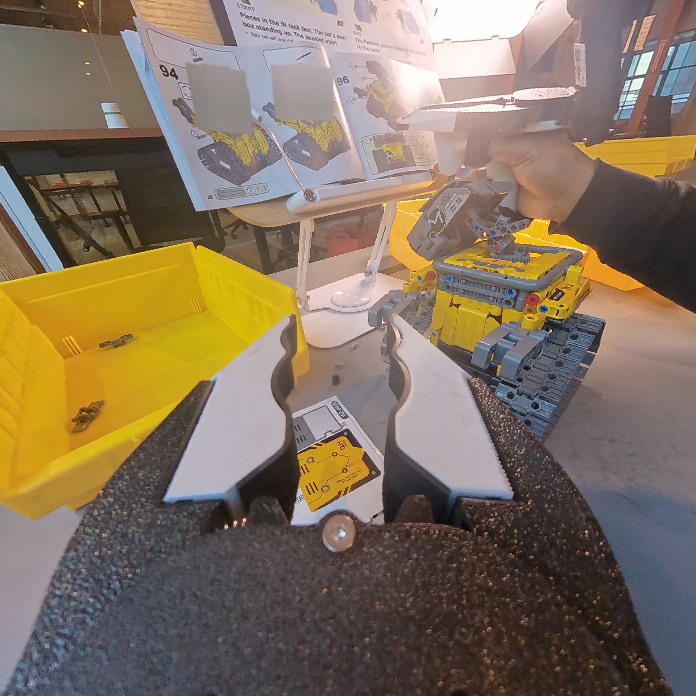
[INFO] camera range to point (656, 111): 88 inches.
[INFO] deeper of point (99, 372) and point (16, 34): Point (16, 34).
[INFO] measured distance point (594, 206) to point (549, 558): 14 inches.
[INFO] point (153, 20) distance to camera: 9 inches.
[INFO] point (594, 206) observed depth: 11 inches.
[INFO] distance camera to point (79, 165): 47 inches.
